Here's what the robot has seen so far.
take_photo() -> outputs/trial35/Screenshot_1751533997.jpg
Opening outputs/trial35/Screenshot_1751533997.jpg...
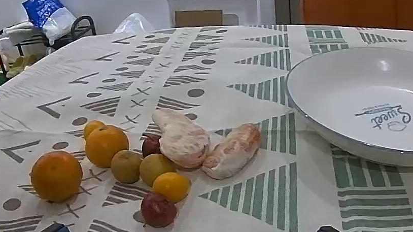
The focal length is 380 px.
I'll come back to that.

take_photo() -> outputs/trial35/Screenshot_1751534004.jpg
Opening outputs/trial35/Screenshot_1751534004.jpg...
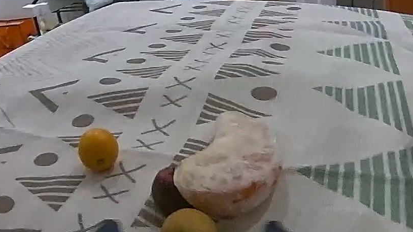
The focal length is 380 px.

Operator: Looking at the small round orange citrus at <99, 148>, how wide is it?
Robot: 25 mm
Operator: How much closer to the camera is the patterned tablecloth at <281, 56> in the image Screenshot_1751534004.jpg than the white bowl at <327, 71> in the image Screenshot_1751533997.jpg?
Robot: 62 mm
